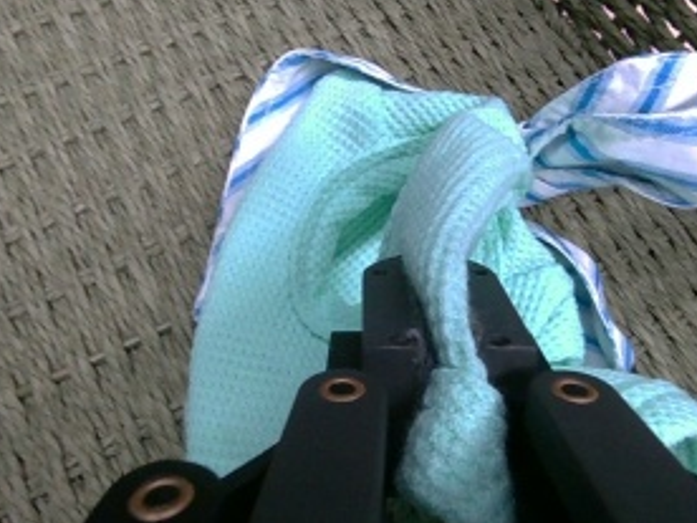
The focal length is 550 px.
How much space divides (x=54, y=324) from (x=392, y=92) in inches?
4.83

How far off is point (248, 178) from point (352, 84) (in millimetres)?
42

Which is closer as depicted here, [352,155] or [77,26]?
[352,155]

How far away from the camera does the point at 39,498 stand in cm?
15.4

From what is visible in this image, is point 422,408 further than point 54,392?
No

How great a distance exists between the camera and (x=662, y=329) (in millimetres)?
173

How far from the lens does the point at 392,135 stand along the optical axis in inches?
5.92

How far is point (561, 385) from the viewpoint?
0.235 feet

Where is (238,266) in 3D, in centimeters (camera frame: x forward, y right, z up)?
(14.9, -2.9, -0.1)

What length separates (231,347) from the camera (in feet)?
0.46

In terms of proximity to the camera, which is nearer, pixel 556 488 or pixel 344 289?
pixel 556 488

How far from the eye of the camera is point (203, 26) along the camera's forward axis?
0.675 feet

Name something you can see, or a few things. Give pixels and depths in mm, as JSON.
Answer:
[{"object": "striped cloth", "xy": [647, 122], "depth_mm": 120}]

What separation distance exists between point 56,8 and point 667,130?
210 millimetres

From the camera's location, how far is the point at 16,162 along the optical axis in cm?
18.6

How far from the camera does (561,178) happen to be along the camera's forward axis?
13.4cm

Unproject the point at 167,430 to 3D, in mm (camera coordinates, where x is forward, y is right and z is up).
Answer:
(160, -52, -49)

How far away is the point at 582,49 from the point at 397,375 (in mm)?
179
